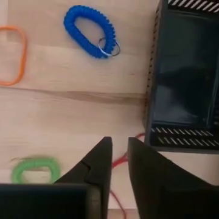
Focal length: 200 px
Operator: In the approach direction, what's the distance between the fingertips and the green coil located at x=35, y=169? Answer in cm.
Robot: about 8.9cm
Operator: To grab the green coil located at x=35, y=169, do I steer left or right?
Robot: left
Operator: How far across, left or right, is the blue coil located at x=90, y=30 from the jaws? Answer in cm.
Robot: 2.5cm to the left
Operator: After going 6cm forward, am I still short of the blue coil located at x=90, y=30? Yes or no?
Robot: yes
